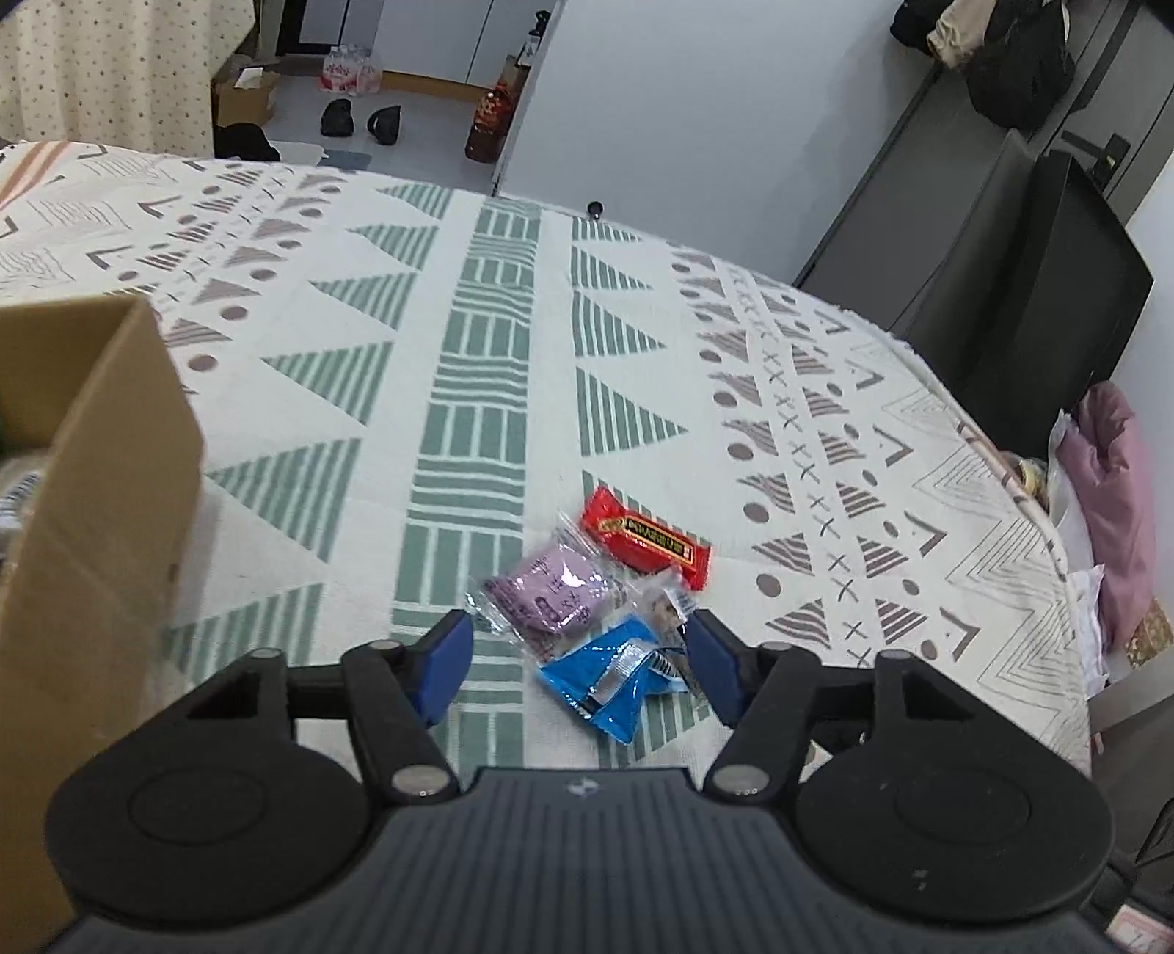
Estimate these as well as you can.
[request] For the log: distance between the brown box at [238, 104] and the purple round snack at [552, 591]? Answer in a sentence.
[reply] As the crow flies, the brown box at [238, 104] to the purple round snack at [552, 591] is 193.4 cm.
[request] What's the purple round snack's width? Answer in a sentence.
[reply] The real width of the purple round snack is roughly 4.1 cm.
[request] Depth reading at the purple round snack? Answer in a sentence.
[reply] Relative to the camera, the purple round snack sits at a depth of 21.0 cm.
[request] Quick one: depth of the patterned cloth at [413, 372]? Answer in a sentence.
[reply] The z-distance from the camera to the patterned cloth at [413, 372] is 28.7 cm.
